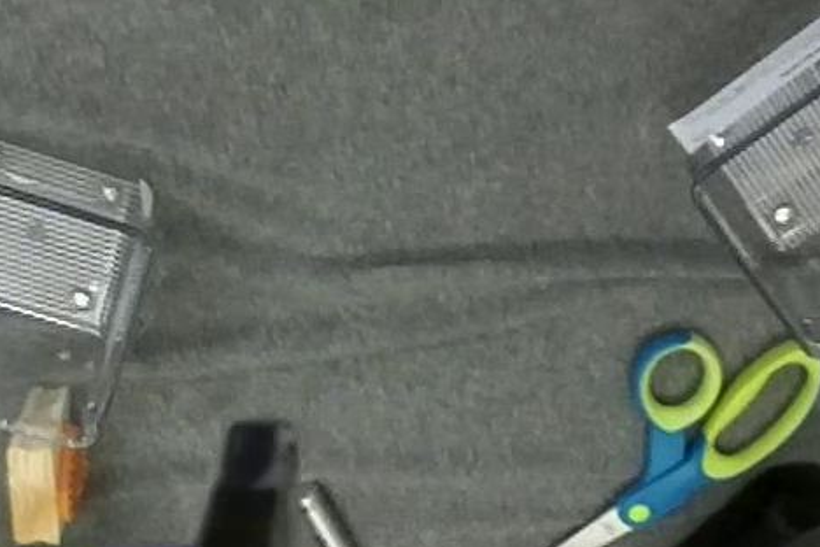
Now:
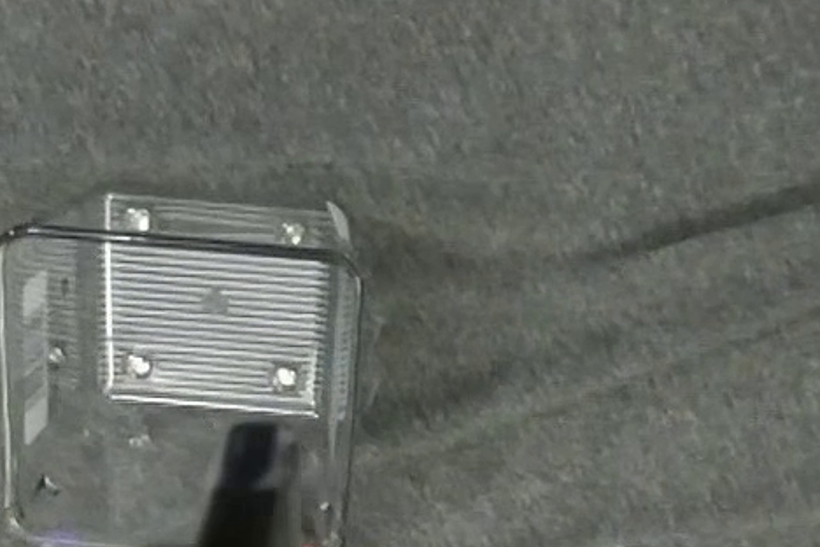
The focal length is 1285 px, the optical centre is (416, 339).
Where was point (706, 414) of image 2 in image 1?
[393, 392]
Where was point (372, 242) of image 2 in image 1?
[168, 213]
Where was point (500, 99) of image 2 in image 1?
[285, 132]
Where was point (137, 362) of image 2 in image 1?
out of view
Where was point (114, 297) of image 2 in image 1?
out of view
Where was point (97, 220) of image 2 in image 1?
out of view
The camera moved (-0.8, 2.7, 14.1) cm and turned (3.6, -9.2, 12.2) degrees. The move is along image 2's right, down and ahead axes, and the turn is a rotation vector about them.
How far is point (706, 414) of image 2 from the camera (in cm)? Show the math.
Match in image 1: (393, 392)
Lens distortion: small
Without the rotation = (393, 392) rotated by (-3.6, 9.2, -12.2) degrees = (620, 455)
Disparity in x = 620 - 706 = -86 px
Pixels from centre = 620 - 416 = 204 px
Depth = (focal length * move right - pixels from centre * move ahead) / disparity = (1285 * (-0.8) - 204 * 14.1) / (-86) = (-1028 - 2876.4) / (-86) = -3904.4 / (-86) = 45.4 cm
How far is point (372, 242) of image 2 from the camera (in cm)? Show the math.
Match in image 1: (168, 213)
Lens distortion: small
Without the rotation = (168, 213) rotated by (-3.6, 9.2, -12.2) degrees = (364, 328)
Disparity in y = 328 - 242 = 86 px
Pixels from centre = 328 - 339 = -11 px
Depth = (focal length * move down - pixels from centre * move ahead) / disparity = (1285 * 2.7 - (-11) * 14.1) / 86 = (3469.5 - (-155.1)) / 86 = 3624.6 / 86 = 42.1 cm
